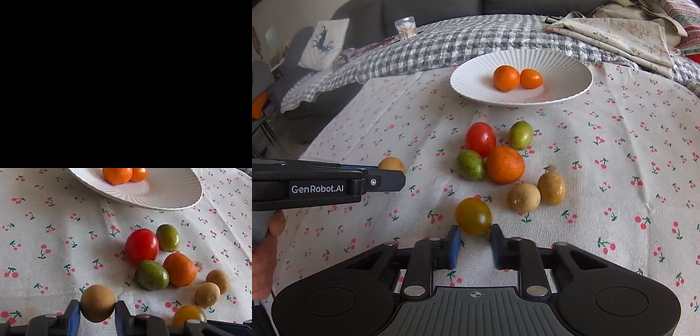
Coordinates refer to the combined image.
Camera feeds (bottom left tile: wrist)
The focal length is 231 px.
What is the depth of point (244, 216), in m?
0.363
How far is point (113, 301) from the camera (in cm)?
14.7
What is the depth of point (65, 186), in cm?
30.8
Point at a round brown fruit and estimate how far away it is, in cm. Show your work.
Position in the image: (98, 302)
Edges: (91, 321), (103, 285)
Span in pixels = sqrt((103 - 91)^2 + (321 - 285)^2) = 38 px
Physical span: about 2.6 cm
Distance = focal length * physical span / span in pixels = 231 * 2.6 / 38 = 15.8 cm
